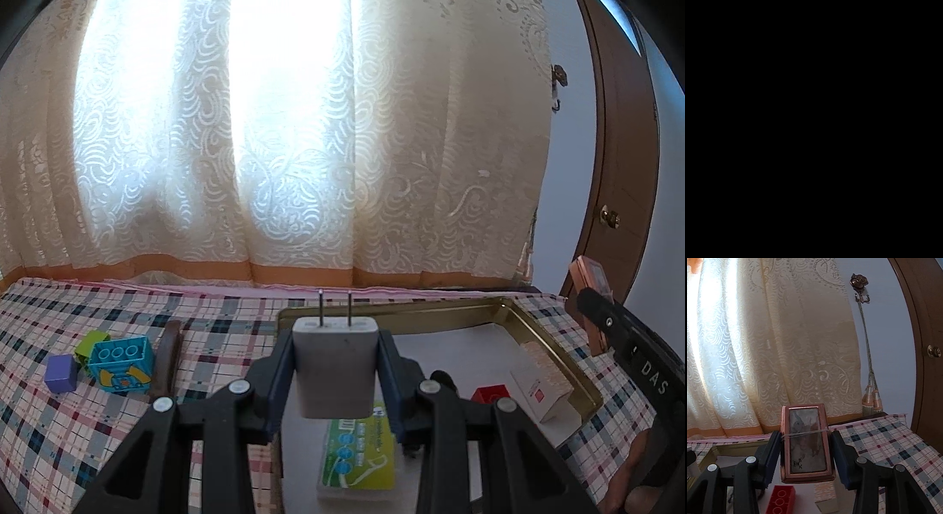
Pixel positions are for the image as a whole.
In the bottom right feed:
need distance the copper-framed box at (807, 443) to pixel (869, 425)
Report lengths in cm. Around 30.2 cm.
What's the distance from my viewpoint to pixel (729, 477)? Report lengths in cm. Around 5.3 cm.
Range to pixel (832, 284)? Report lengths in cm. Around 28.3 cm.
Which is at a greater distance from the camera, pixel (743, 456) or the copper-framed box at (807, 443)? Pixel (743, 456).
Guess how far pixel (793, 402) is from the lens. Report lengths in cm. Around 36.1 cm.
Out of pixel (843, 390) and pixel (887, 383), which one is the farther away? Pixel (887, 383).
